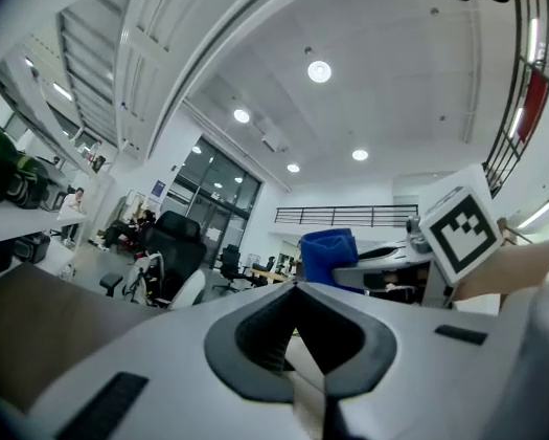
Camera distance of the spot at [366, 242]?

From the viewpoint of this photo, the spot at [366, 242] is 4.9 metres away.

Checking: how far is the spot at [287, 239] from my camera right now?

The spot at [287, 239] appears at a camera distance of 7.4 metres.

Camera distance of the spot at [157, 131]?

The spot at [157, 131] appears at a camera distance of 2.6 metres.

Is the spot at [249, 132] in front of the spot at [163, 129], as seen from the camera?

no

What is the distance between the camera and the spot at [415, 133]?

Seen from the camera, the spot at [415, 133] lies at a depth of 3.6 metres.

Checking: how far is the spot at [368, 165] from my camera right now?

In camera coordinates, the spot at [368, 165] has a depth of 5.6 metres.

